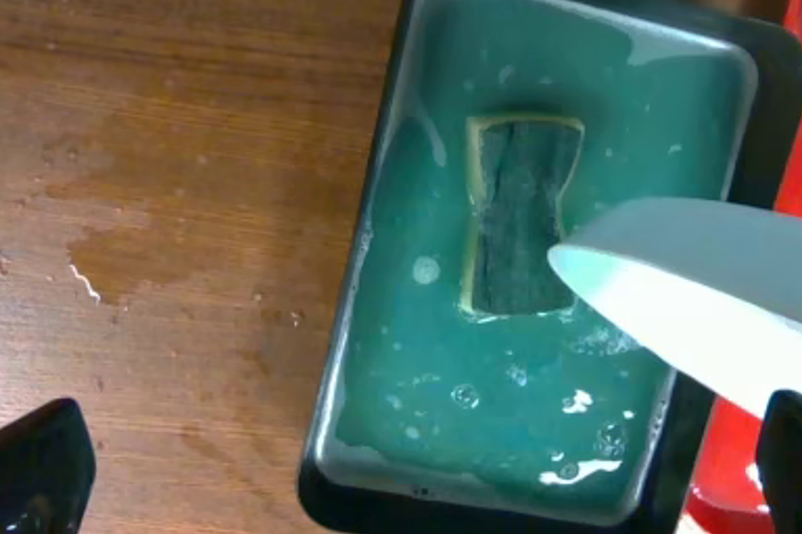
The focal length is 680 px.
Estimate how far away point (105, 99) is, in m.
0.31
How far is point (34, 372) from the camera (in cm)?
32.7
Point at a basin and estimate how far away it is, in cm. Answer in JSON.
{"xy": [385, 192], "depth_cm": 32.8}
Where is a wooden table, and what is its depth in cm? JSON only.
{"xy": [74, 268], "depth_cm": 32.3}
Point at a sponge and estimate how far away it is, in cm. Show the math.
Position in the image: (523, 213)
Edge pixels: (519, 312), (526, 114)
Apparent size = sqrt((526 - 519)^2 + (312 - 114)^2) = 198 px
True size: about 9.3 cm
Depth = focal length * true size / apparent size = 680 * 9.3 / 198 = 31.9 cm
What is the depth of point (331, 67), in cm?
32.3
